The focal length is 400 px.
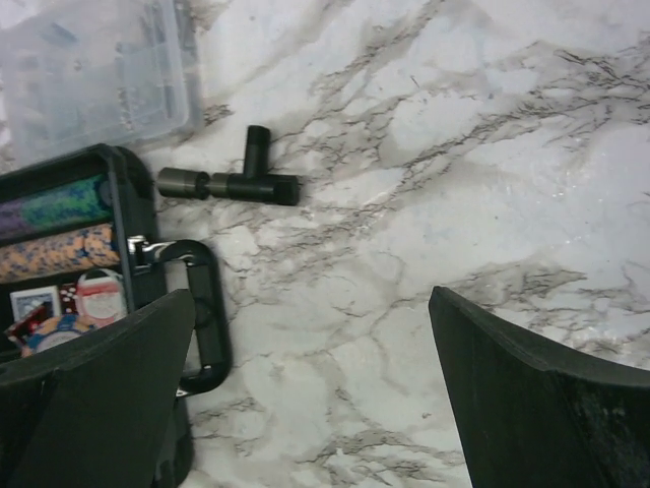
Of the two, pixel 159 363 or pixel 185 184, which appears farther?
pixel 185 184

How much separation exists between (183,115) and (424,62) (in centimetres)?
20.3

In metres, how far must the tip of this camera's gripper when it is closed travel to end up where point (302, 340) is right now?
0.20

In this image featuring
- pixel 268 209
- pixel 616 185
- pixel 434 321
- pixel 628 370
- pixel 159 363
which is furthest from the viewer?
pixel 268 209

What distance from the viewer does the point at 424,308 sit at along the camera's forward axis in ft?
1.01

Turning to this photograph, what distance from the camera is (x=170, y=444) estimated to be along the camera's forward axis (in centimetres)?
35.5

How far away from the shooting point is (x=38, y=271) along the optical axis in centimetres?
38.9

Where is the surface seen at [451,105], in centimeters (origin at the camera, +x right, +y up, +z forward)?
(9.2, 10.4, 29.4)

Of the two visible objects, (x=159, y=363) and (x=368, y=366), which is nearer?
(x=159, y=363)

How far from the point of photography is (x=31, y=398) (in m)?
0.07

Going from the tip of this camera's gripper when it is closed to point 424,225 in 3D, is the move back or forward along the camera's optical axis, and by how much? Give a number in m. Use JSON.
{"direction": "forward", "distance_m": 0.156}

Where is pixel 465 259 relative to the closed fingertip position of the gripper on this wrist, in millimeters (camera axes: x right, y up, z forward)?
(109, 10, 147)

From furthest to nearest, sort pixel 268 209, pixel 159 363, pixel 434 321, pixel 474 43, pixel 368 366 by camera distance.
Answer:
1. pixel 268 209
2. pixel 368 366
3. pixel 474 43
4. pixel 434 321
5. pixel 159 363

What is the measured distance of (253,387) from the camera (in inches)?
14.22

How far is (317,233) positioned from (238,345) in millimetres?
129

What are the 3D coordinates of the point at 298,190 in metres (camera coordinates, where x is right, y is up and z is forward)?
(-0.024, 0.046, 0.330)

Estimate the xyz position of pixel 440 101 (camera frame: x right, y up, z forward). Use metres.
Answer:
(0.084, 0.108, 0.297)

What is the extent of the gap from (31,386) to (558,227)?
11.73 inches

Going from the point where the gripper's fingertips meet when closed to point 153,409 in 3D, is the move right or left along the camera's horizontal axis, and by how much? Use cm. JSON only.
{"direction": "left", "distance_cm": 4.4}

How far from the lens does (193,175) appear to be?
34.5 centimetres

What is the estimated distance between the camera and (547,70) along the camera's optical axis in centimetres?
27.2

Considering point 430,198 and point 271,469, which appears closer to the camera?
point 430,198

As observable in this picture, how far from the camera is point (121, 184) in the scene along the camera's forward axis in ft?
1.13

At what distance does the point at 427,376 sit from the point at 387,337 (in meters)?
0.04

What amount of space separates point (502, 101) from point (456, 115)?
0.105 ft

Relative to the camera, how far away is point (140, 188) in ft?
1.20

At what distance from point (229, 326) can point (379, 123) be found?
0.22m
